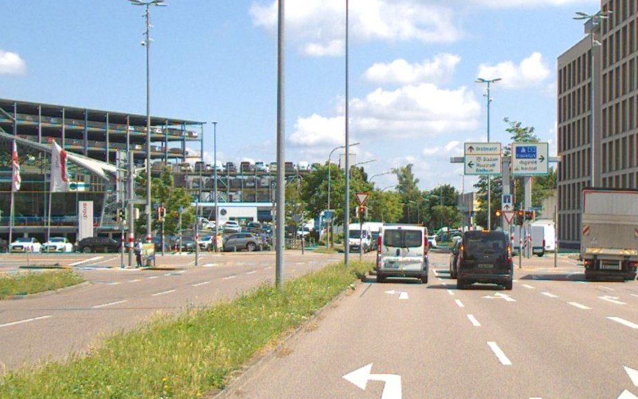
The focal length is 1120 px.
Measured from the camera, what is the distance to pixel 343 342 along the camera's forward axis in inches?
652

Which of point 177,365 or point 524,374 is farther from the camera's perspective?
point 524,374

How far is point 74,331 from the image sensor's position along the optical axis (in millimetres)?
18610

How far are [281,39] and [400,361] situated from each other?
11369 millimetres

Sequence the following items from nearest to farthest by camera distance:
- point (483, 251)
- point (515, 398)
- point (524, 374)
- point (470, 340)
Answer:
point (515, 398) → point (524, 374) → point (470, 340) → point (483, 251)

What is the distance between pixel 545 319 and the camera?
2138 cm

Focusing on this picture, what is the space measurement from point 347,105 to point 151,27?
20.5 metres

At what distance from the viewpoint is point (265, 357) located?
13.7 metres

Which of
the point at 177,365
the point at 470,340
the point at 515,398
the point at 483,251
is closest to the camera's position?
the point at 515,398

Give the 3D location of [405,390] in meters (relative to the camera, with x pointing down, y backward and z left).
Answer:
(1.87, -11.43, -0.89)

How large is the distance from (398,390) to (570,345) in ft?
18.3

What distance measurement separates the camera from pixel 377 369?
1337 cm

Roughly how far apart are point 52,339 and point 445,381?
733 cm

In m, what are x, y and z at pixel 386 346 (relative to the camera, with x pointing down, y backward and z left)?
(2.02, -16.09, -0.98)

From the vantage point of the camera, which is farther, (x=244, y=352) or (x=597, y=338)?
(x=597, y=338)

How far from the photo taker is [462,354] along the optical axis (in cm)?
1490

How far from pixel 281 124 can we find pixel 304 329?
7.11 m

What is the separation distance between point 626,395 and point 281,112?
14049mm

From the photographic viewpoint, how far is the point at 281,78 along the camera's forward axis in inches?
945

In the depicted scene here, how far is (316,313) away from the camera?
20.6 meters

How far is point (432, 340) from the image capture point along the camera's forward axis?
670 inches

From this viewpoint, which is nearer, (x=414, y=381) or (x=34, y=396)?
(x=34, y=396)

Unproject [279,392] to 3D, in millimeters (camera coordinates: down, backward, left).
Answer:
(1868, -11420, 395)
